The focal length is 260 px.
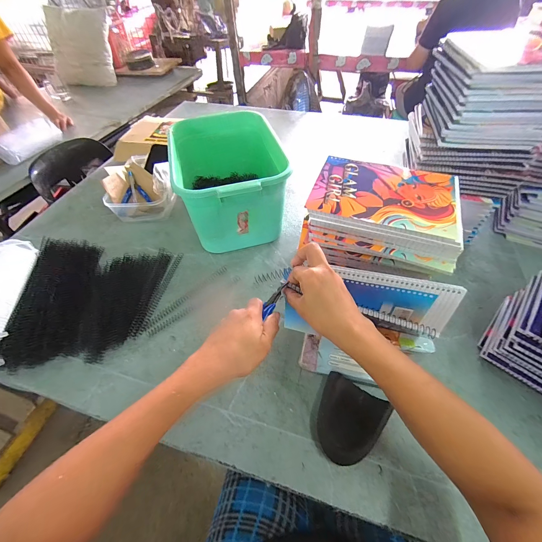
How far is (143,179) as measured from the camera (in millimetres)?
756

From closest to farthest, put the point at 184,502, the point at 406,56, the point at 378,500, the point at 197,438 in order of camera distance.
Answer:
the point at 378,500 < the point at 197,438 < the point at 184,502 < the point at 406,56

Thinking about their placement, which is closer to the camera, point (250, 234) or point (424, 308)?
point (424, 308)

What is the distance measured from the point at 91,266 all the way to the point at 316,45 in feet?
6.63

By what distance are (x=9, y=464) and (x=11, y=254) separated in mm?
1118

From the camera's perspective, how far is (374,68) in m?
1.76

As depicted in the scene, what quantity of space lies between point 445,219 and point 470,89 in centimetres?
24.4

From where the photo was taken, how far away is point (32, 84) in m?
1.49

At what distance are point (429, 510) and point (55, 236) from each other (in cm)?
97.8

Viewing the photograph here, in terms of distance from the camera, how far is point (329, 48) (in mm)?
1760

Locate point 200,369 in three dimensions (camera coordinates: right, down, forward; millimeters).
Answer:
(-71, 99, 263)

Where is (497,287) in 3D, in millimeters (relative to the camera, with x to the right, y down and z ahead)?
(484, 36, 556)

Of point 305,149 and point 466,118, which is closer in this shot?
point 466,118

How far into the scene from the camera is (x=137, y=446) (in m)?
0.23

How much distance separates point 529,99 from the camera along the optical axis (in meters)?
0.40

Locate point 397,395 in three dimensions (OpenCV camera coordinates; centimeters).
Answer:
(12.9, 12.6, 26.4)

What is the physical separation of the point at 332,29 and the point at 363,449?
88.81 inches

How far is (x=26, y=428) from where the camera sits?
1.12 metres

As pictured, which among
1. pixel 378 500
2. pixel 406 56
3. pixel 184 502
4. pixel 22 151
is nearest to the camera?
pixel 378 500

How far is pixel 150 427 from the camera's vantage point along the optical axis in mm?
237

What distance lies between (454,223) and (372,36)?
6.395 feet

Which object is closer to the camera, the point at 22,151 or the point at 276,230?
the point at 276,230

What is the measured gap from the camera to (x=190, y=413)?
0.42m
